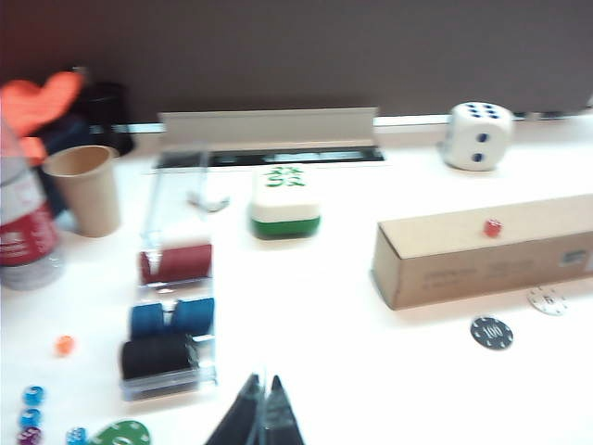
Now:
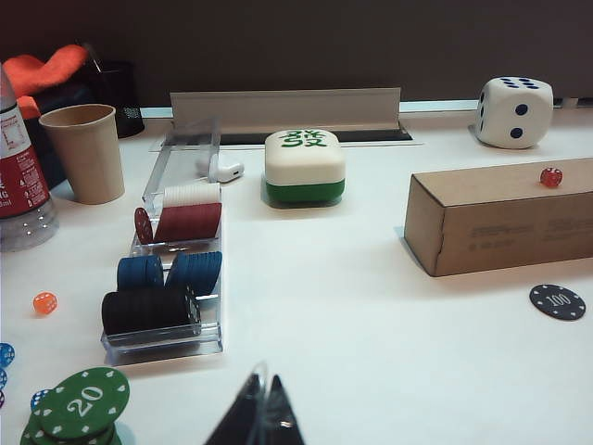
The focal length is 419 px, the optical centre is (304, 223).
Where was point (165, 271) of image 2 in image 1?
[166, 312]
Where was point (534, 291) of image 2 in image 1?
[474, 324]
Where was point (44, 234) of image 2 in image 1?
[56, 272]
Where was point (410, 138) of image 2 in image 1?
[382, 158]
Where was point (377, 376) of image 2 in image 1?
[343, 406]
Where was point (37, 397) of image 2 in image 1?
[70, 434]
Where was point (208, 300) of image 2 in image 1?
[204, 341]
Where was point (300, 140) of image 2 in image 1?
[282, 179]
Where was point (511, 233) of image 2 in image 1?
[458, 275]
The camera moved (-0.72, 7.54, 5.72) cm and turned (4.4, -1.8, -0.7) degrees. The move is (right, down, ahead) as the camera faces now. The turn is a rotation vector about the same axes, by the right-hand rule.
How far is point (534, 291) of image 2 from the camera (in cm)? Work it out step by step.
In image 1: (474, 324)
Lens distortion: small
With the camera's turn undone = (474, 324) rotated by (-4.4, 1.8, 0.7) degrees = (492, 363)
Shift in y = 363 - 291 = 72 px
Pixels from centre = 363 - 223 = 140 px
Depth = (focal length · move down - pixels from centre · move ahead) / shift = (419 · 7.54 - 140 · 5.72) / 72 = (3159.26 - 800.8) / 72 = 2358.46 / 72 = 32.8 cm
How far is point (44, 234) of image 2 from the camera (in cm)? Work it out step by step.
In image 1: (56, 272)
Lens distortion: small
With the camera's turn undone = (56, 272) rotated by (-4.4, 1.8, 0.7) degrees = (70, 301)
Shift in y = 301 - 234 = 67 px
Pixels from centre = 301 - 223 = 78 px
Depth = (focal length · move down - pixels from centre · move ahead) / shift = (419 · 7.54 - 78 · 5.72) / 67 = (3159.26 - 446.16) / 67 = 2713.1 / 67 = 40.5 cm
